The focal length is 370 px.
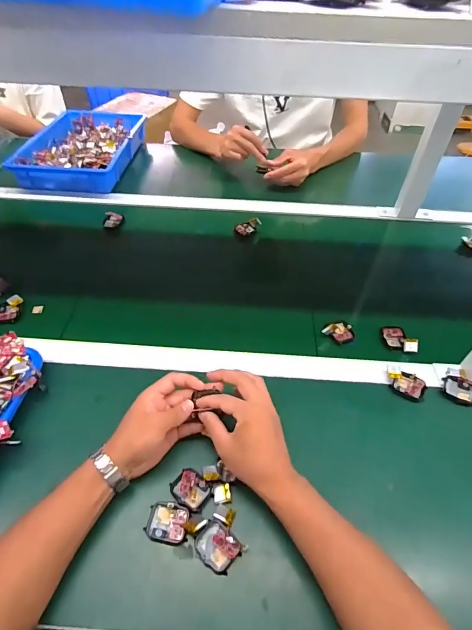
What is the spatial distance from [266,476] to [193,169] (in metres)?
0.77

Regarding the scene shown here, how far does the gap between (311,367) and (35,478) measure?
1.330ft

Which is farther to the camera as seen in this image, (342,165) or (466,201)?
(466,201)

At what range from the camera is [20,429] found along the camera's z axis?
1.512 ft

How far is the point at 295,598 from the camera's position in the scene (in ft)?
1.22

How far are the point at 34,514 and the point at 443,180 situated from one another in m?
2.60

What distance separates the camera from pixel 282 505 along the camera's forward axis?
372 millimetres

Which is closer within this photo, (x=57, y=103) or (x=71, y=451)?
(x=71, y=451)

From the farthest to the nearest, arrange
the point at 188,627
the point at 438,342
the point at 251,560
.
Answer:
the point at 438,342
the point at 251,560
the point at 188,627

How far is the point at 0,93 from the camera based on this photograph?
1.01 meters

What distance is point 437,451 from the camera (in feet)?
1.58

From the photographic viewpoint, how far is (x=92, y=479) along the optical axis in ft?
1.29

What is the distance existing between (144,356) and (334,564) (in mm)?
379

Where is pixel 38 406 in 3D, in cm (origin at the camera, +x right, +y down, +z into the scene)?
(-26.2, 12.1, 48.7)

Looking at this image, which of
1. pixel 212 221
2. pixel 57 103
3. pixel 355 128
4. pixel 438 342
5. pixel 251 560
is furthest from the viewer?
pixel 57 103

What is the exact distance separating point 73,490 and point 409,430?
0.43m

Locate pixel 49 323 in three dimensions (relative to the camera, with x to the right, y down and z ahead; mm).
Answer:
(-319, 15, 628)

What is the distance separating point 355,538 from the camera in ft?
1.15

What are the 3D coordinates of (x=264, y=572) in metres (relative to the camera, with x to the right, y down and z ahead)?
(0.030, 0.271, 0.387)

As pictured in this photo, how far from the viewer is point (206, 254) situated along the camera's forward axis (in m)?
0.84

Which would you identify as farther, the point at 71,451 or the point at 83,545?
the point at 71,451

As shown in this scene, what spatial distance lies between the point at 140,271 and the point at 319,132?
64.5cm

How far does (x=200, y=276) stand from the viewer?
2.793 feet
